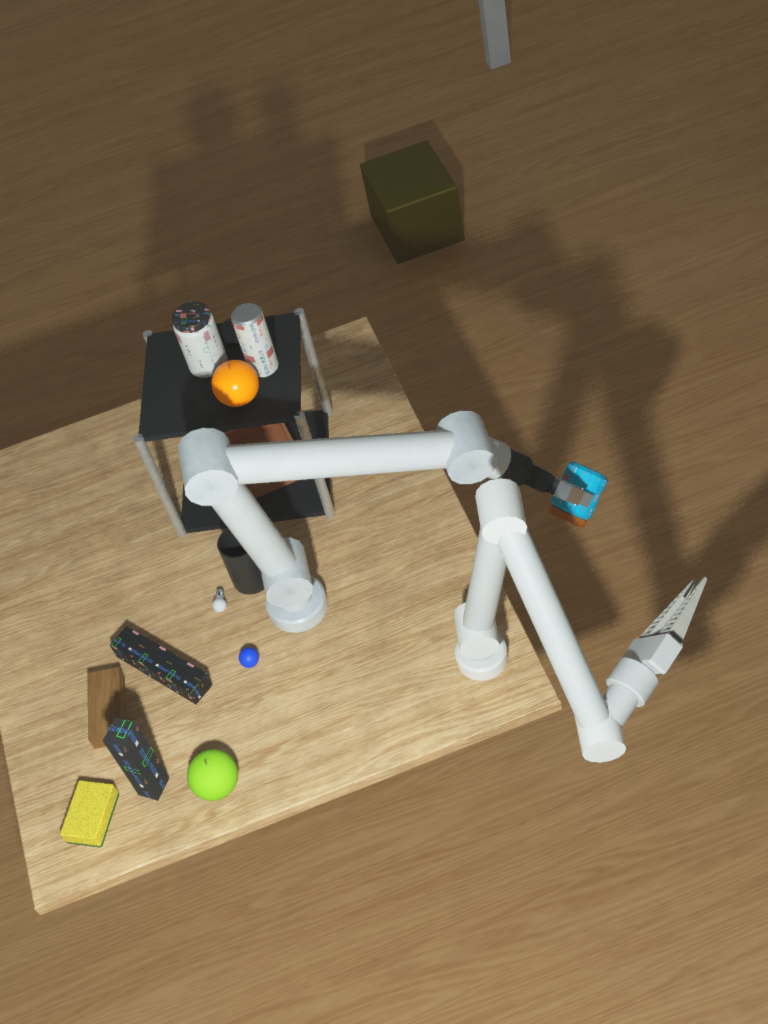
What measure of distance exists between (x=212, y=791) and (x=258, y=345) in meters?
0.736

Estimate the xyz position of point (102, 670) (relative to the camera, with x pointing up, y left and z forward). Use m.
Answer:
(-0.271, 0.481, 2.392)

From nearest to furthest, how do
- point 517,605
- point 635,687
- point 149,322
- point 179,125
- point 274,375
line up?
point 635,687
point 274,375
point 517,605
point 149,322
point 179,125

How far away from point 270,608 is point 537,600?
57.3 centimetres

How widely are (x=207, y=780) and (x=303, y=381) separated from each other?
90.5cm

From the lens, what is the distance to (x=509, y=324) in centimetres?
388.5

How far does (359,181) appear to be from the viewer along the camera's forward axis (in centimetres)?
436.4

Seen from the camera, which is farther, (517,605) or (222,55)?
(222,55)

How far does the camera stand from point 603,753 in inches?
81.66

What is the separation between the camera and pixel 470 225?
4.158m

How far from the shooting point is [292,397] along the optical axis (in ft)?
7.789

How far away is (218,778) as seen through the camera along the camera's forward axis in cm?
219.2

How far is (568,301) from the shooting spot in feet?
12.803

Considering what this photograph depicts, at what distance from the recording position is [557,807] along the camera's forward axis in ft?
9.816

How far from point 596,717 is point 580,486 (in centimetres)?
43.9

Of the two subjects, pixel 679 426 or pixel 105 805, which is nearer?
pixel 105 805

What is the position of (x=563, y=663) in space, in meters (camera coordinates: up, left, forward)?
(-0.221, -0.262, 2.043)
